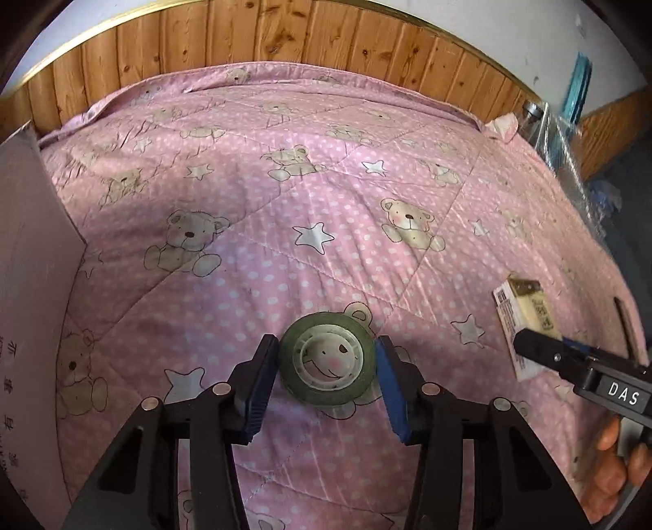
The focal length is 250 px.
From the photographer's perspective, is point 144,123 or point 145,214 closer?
point 145,214

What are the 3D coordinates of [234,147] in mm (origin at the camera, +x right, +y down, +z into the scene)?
(-95, -135, 225)

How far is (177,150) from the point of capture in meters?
0.21

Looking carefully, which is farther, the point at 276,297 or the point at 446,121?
the point at 446,121

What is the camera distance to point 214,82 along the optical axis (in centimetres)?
31.5

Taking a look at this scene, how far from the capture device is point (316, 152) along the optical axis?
23.9cm

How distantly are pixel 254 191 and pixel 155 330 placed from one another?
0.13m

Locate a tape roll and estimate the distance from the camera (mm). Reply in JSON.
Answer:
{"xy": [327, 359], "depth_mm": 125}

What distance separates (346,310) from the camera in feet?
0.47

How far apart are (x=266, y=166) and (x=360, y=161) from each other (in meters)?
0.10

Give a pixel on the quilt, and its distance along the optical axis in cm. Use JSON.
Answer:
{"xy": [309, 195], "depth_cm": 19.6}

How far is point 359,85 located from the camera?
401 mm

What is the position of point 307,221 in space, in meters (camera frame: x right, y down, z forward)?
(-0.013, -0.040, 0.180)

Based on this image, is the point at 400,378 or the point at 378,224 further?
the point at 378,224

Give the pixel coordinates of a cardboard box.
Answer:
(29,285)

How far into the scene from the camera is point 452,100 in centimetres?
46.2

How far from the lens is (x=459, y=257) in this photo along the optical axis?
18.9 cm

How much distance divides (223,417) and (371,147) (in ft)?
0.97

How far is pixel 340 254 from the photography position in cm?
16.7

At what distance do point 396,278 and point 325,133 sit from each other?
217mm
